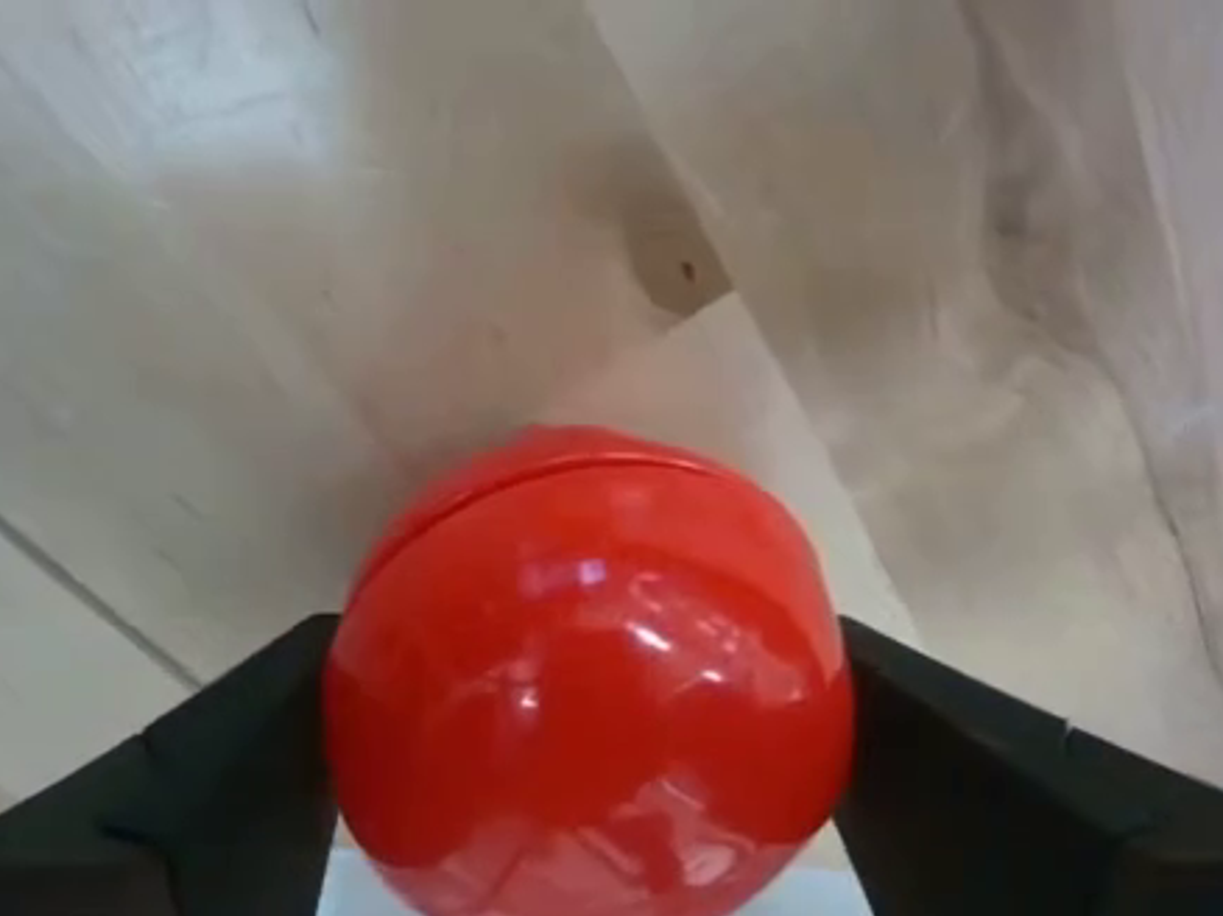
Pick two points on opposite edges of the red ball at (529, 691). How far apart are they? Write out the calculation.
Physical span ≈ 5.1 cm
Edges: (325, 691), (853, 691)
Apparent span = 853 - 325 = 528 px
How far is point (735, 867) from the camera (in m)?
0.08
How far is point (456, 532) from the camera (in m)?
0.08
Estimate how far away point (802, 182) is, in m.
0.10
